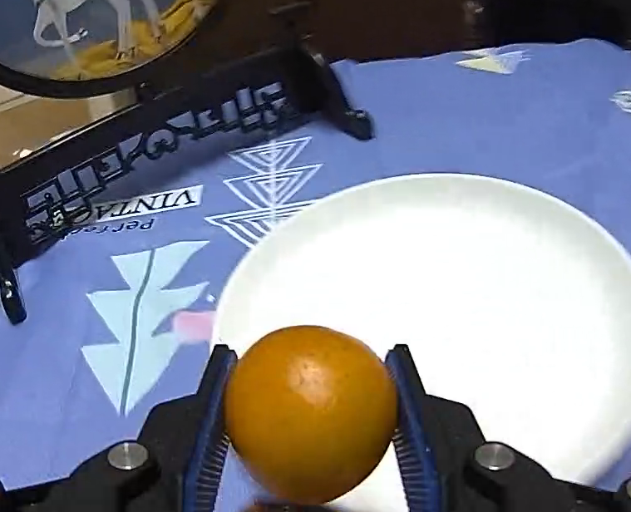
point (95, 127) camera distance:
41.2 cm
range offset point (343, 152) behind point (479, 487):
41.2 cm
point (209, 145) distance from lens:
49.9 cm
closest to lens, point (332, 2) or point (277, 244):
point (277, 244)
depth reading for point (86, 400):
29.8 cm
straight-line distance point (343, 152) to point (479, 487):
43.4 cm
